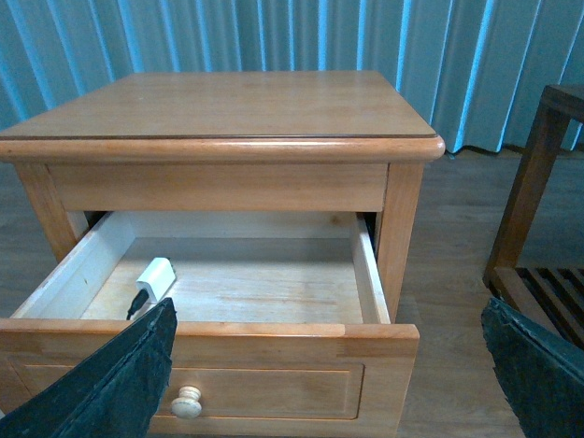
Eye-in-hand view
How far would I have to move to get from the point at pixel (156, 276) to the drawer at pixel (274, 388) in a straight line? [inches] Digits only.

8

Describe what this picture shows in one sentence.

A piece of brown wooden furniture has its drawer pulled open with a small white and black item inside, with dark gripper fingers in the foreground and a dark slatted piece of furniture at the right.

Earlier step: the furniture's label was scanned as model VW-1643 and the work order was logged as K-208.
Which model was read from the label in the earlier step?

The model was VW-1643.

Which is nearest the camera out of the dark wooden rack at pixel (534, 182) and the drawer at pixel (274, 388)?

drawer

Determine whether the point at (326, 242) is positioned at a distance of less than 9 inches from the camera. (yes/no)

No.

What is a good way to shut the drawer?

Push its front gently and evenly.

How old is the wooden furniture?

Can't tell from the photo.

From the camera's point of view, which is nearer: the point at (395, 166) or the point at (405, 67)?

point at (395, 166)

